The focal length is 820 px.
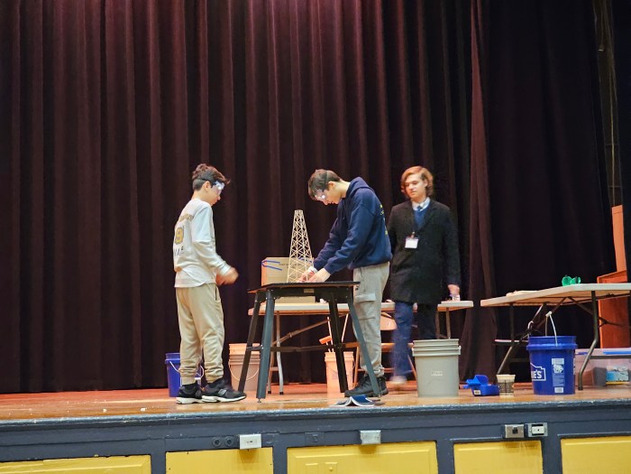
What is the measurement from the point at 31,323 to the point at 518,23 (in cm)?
553

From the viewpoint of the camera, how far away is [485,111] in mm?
7949

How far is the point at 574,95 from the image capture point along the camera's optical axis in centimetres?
823

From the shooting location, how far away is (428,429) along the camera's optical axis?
3.91 metres

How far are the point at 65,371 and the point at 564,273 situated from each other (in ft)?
16.0

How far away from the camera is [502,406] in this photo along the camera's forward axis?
13.0 ft

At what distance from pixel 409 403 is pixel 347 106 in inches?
189

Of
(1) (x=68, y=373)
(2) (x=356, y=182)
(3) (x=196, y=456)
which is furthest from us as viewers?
(1) (x=68, y=373)

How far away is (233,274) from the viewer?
4578mm

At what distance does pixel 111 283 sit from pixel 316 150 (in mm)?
2387

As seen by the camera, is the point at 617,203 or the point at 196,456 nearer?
the point at 196,456

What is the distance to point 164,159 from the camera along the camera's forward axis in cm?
793

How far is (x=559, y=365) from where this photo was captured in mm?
4785

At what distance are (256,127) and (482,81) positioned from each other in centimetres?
227

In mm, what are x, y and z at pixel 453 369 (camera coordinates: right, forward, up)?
(815, 4801, -780)

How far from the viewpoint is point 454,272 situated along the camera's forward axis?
566cm

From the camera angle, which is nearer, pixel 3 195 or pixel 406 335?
pixel 406 335

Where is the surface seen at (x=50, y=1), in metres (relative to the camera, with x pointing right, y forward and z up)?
(-2.52, 7.77, 2.24)

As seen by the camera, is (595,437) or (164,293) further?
(164,293)

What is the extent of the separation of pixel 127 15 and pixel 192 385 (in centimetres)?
446

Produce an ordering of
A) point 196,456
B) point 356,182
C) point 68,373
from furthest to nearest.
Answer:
point 68,373
point 356,182
point 196,456

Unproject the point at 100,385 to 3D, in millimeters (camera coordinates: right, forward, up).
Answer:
(-1975, 7492, -1366)

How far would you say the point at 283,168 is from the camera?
8188mm
